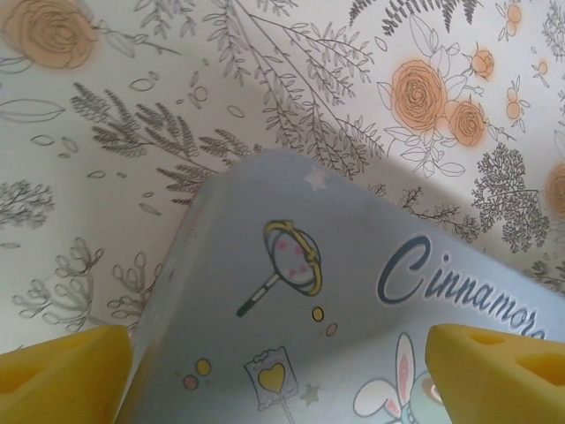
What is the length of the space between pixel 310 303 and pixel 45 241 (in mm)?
104

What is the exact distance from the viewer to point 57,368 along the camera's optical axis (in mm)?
67

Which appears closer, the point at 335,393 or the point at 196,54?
the point at 335,393

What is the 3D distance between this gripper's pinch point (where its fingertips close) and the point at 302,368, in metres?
0.009

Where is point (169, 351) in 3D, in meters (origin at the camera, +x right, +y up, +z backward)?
(-0.028, -0.034, -0.083)

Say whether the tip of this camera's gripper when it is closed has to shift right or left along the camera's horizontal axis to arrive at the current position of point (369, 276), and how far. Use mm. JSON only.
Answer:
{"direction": "right", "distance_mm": 22}

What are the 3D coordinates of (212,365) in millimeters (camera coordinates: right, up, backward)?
(-18, -38, -86)

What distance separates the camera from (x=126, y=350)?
0.092m

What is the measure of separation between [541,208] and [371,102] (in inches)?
6.18

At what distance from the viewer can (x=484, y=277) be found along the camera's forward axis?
0.111 m

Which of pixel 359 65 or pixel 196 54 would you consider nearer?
pixel 196 54

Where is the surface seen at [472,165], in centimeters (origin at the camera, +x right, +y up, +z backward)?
(11.6, 2.9, -21.2)

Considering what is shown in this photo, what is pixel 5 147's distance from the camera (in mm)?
123

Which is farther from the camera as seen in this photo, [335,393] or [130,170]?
[130,170]

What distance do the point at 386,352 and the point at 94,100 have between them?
0.138 metres

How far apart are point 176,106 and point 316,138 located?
0.067 metres

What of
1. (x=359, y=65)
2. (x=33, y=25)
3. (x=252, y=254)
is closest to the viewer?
(x=252, y=254)

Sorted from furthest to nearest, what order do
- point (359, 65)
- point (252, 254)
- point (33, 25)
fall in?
point (359, 65)
point (33, 25)
point (252, 254)

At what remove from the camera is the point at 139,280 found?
5.58 inches

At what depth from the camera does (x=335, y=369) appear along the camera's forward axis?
0.096 meters

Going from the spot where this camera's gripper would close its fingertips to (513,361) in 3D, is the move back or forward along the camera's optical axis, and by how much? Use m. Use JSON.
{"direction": "back", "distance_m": 0.025}

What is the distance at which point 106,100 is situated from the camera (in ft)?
0.440

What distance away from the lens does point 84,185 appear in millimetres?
133

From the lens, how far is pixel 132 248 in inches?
5.53

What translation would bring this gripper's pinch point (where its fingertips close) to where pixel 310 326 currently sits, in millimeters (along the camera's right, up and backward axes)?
(5, 3, 0)

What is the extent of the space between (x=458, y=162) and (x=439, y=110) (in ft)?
0.110
